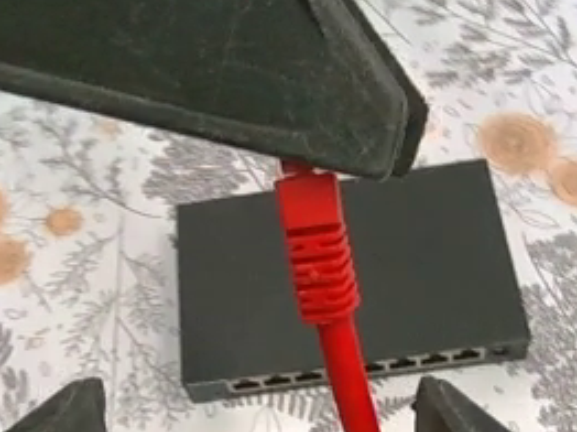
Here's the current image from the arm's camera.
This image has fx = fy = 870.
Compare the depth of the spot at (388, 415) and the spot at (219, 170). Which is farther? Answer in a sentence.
When the spot at (388, 415) and the spot at (219, 170) are compared by camera distance, the farther is the spot at (219, 170).
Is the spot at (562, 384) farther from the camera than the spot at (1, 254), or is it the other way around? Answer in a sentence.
Of the two, the spot at (562, 384) and the spot at (1, 254), the farther is the spot at (1, 254).
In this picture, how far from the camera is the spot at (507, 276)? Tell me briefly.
The spot at (507, 276) is at a depth of 39.8 centimeters.
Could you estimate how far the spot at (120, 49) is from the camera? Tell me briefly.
The camera depth at the spot at (120, 49) is 12.5 centimeters.
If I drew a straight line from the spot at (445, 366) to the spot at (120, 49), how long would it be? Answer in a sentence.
The direct distance between the spot at (445, 366) and the spot at (120, 49) works out to 30.6 centimeters.
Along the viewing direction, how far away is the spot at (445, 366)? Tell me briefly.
The camera depth at the spot at (445, 366) is 40.0 centimeters.
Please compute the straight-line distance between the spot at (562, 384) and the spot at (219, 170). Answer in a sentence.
The real-world distance between the spot at (562, 384) and the spot at (219, 170) is approximately 21.4 centimeters.
